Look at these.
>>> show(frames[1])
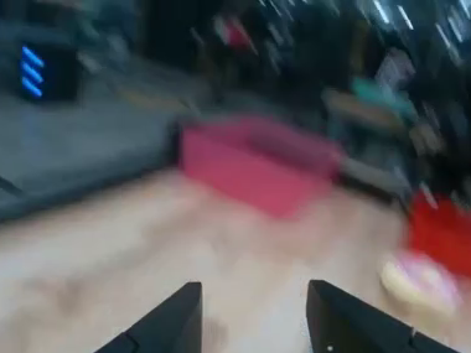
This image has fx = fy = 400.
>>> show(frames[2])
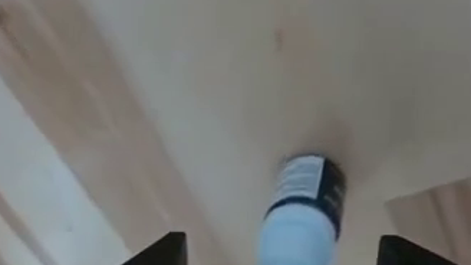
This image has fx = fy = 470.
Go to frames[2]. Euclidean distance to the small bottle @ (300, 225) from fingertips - 1 centimeter
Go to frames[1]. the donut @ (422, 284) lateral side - right
